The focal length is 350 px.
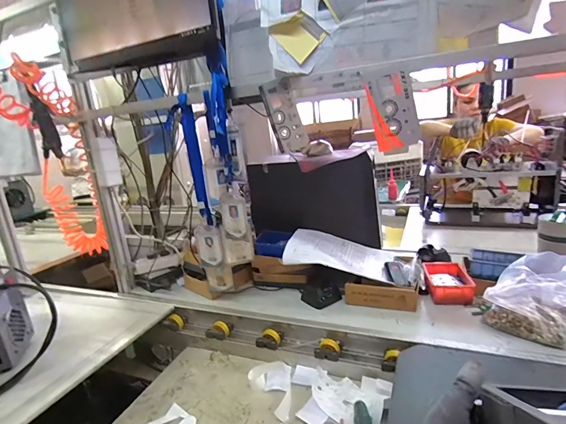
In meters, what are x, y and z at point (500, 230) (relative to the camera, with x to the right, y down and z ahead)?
(0.823, 0.070, 1.306)

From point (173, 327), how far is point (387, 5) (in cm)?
87.4

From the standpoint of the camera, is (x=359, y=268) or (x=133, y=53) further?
(x=359, y=268)

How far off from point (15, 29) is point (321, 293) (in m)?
2.474

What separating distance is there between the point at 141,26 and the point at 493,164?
1317 mm

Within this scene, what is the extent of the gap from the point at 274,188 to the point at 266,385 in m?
0.543

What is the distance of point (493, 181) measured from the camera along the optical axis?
1342 mm

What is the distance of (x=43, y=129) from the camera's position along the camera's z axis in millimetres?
927

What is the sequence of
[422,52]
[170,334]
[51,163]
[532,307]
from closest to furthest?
1. [422,52]
2. [532,307]
3. [170,334]
4. [51,163]

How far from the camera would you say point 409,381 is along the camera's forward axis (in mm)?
638

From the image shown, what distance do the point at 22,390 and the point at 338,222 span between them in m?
0.848

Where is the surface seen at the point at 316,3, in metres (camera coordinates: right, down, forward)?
(0.061, -0.374, 0.620)

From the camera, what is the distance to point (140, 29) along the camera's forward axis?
74.0 centimetres

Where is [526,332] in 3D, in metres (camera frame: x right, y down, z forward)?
(0.487, 0.242, 0.691)

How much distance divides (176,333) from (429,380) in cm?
61.8

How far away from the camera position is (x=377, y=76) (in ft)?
2.052

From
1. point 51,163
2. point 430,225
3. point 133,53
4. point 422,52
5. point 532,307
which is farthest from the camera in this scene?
point 430,225

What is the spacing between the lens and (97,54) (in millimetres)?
783

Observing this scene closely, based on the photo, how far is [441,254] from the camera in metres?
1.057

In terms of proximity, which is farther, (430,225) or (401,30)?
(430,225)

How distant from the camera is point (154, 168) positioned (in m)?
1.262

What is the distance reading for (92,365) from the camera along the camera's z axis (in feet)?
2.411
